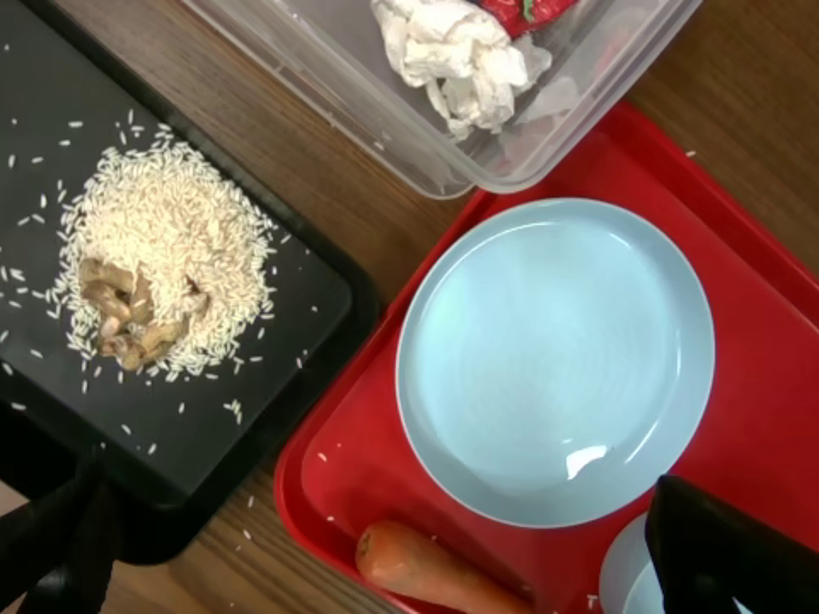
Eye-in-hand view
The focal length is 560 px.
Cam view up-or-down from the tool axis for the carrot: down
side offset from the gripper to the light blue plate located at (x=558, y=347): right 10.3 centimeters
the carrot left-right relation to gripper: right
